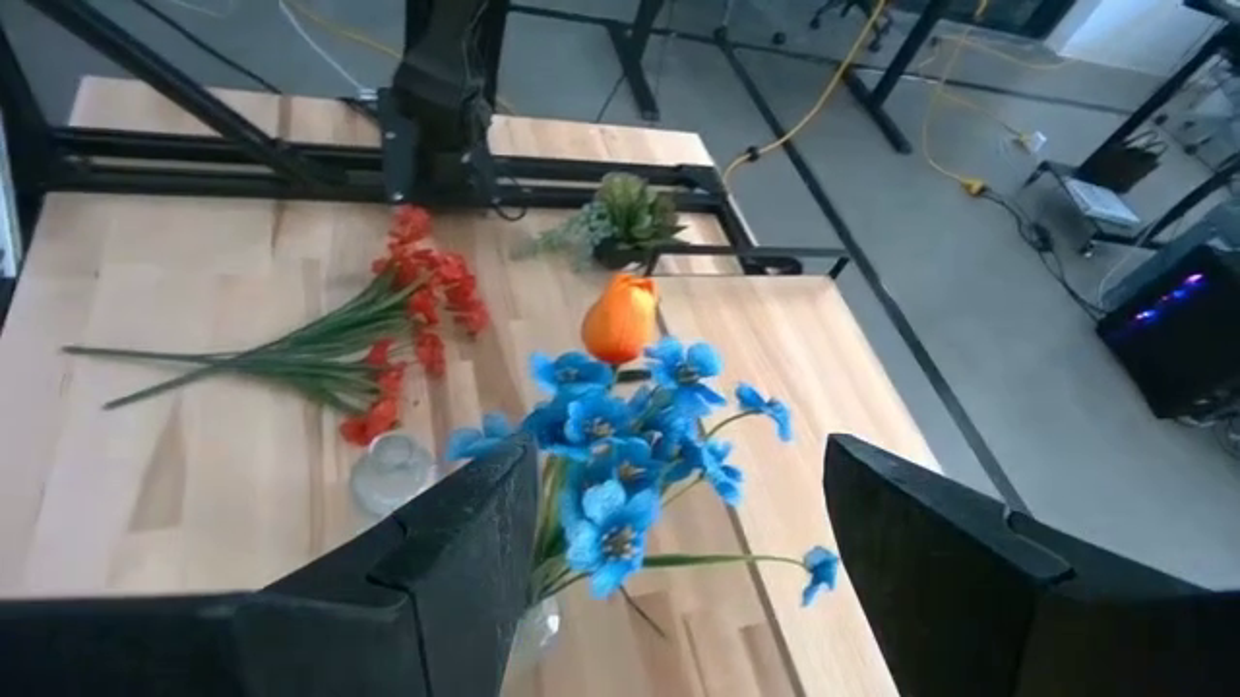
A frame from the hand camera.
need width of the orange tulip
Report lengths in centimeters. No need to be exact. Reply in plain English. Answer: It's about 3 centimetres across.
the depth at the orange tulip? Report lengths in centimeters. No need to be exact. Reply in plain English. Answer: Around 29 centimetres.
